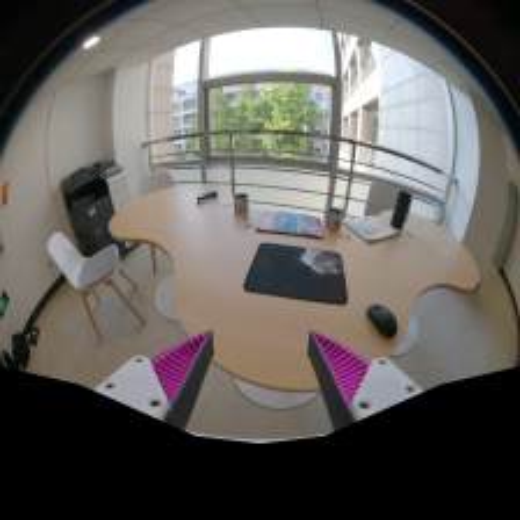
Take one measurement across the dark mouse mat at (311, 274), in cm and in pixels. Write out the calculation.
Actual size ≈ 30.6 cm
Endpoints: (249, 267), (345, 279)
Size in pixels = √((345 − 249)² + (279 − 267)²) = 97 px
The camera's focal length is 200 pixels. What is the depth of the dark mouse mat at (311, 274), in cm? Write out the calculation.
Distance = focal length × actual size / size in pixels = 200 × 30.6 / 97 = 63.1 cm
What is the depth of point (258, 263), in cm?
65.1
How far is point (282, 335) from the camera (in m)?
0.44
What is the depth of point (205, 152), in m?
2.15
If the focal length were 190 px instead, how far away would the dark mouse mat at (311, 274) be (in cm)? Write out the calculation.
Distance = focal length × actual size / size in pixels = 190 × 30.6 / 97 = 59.9 cm
